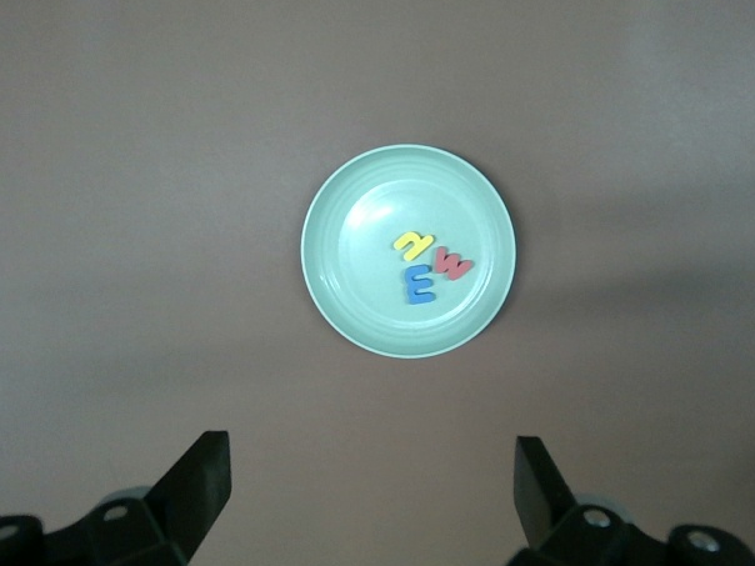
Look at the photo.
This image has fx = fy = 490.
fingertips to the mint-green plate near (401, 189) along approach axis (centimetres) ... 31.0
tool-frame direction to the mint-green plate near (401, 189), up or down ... up
